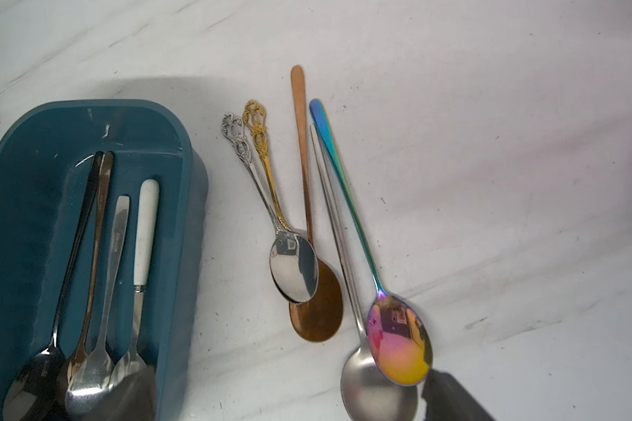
If tape were laid horizontally from the left edge of the picture, which would it reach only using more tape, the silver spoon at <293, 258> or the slim black metal spoon at <31, 395>? The silver spoon.
A gripper heading camera-left to come level with the slim black metal spoon at <31, 395> halts here. Which error is this, overshot or stopped short? Stopped short.
